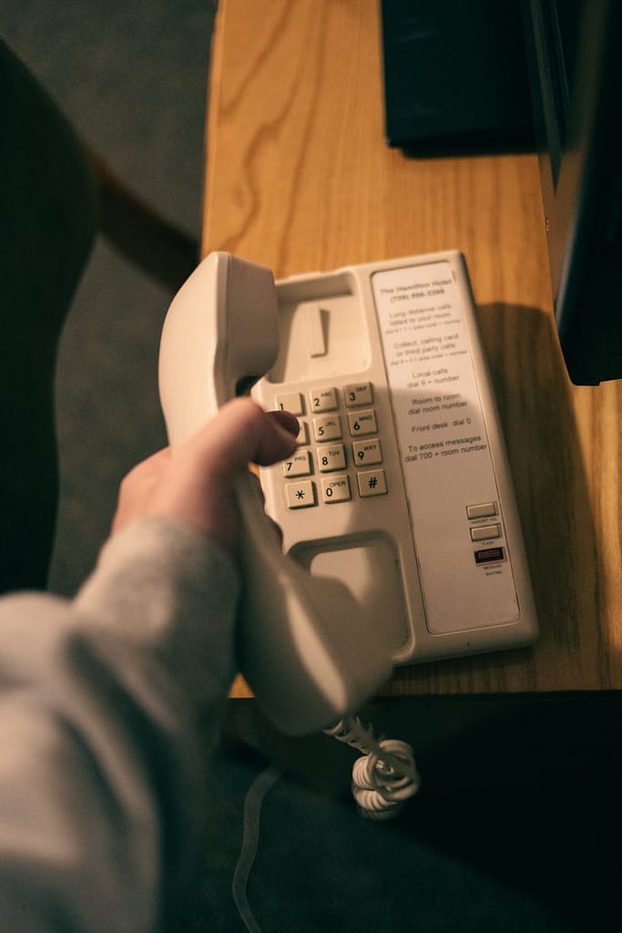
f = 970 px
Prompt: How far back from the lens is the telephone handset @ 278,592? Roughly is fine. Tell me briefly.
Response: In camera coordinates, the telephone handset @ 278,592 has a depth of 17 in.

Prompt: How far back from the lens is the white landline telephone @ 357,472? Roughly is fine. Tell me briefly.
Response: In camera coordinates, the white landline telephone @ 357,472 has a depth of 20 in.

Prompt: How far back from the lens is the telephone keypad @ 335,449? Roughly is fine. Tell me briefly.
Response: In camera coordinates, the telephone keypad @ 335,449 has a depth of 20 in.

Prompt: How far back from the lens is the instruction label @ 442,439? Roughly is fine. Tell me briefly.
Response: In camera coordinates, the instruction label @ 442,439 has a depth of 20 in.

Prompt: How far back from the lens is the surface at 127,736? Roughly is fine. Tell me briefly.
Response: In camera coordinates, the surface at 127,736 has a depth of 15 in.

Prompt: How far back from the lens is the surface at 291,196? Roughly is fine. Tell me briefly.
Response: In camera coordinates, the surface at 291,196 has a depth of 25 in.

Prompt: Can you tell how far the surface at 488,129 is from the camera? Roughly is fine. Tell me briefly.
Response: From where the picture was taken, the surface at 488,129 is about 24 in away.

